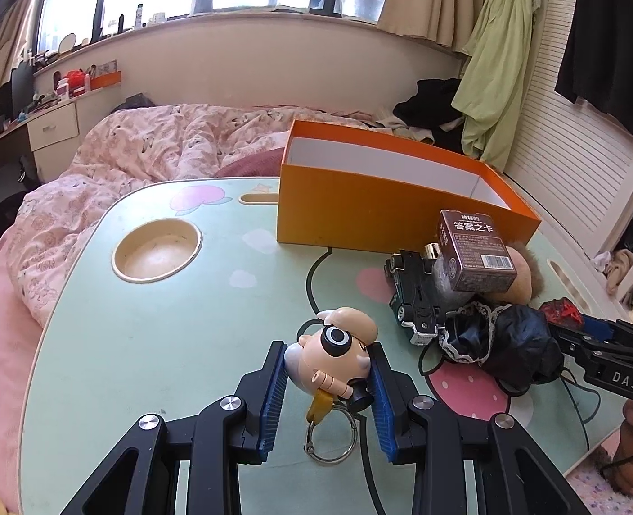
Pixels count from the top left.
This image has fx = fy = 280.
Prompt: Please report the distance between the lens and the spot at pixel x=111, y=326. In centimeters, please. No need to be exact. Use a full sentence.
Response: The distance from the camera to the spot at pixel x=111, y=326 is 14 cm.

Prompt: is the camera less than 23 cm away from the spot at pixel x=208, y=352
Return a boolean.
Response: true

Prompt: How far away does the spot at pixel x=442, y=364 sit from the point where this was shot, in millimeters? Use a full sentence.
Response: From the viewpoint of this photo, the spot at pixel x=442, y=364 is 155 mm away.

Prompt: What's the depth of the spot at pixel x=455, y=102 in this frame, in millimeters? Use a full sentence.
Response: The spot at pixel x=455, y=102 appears at a camera distance of 963 mm.

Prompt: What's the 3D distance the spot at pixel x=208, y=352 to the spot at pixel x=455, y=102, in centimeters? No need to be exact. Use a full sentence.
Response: The spot at pixel x=208, y=352 and the spot at pixel x=455, y=102 sit about 129 cm from each other.

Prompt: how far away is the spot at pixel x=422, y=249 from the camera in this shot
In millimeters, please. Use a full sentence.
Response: The distance from the camera to the spot at pixel x=422, y=249 is 225 mm.

